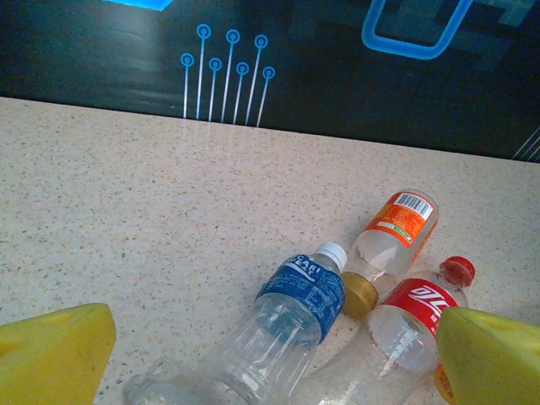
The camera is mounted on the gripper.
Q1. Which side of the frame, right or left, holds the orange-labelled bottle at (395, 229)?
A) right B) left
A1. A

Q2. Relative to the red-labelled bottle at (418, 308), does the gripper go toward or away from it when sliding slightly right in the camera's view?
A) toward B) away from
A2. A

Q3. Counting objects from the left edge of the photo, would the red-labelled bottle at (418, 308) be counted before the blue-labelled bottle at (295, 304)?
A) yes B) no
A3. B

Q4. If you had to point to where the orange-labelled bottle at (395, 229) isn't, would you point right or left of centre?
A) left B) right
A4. A

